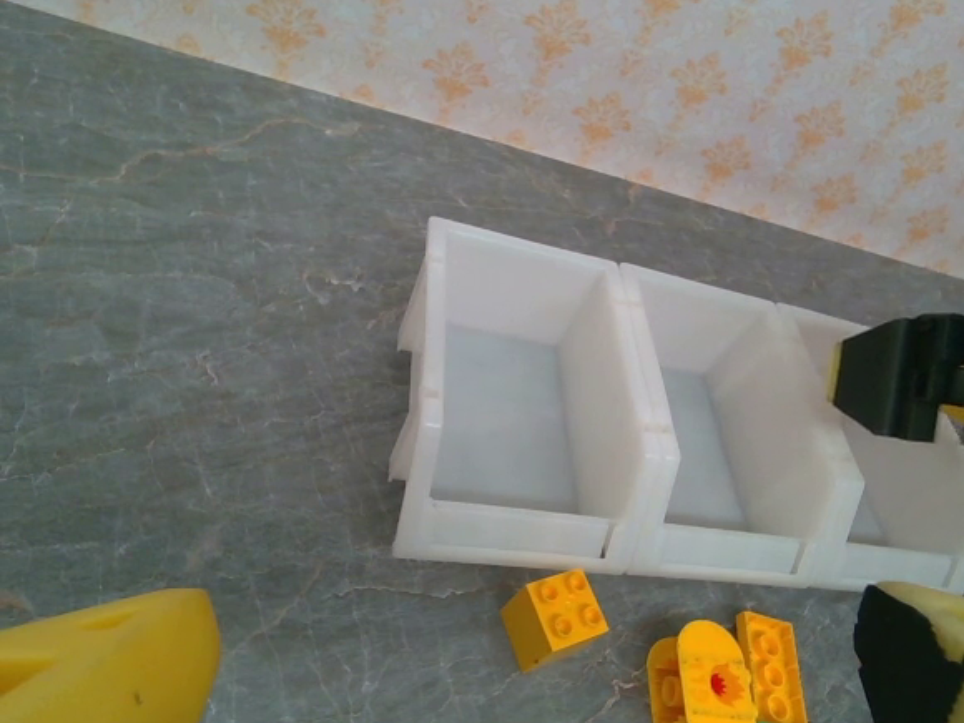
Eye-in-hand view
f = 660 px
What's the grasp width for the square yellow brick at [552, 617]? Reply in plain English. Around 4.6 cm across.
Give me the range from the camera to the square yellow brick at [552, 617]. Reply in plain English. Maybe 29.5 cm.
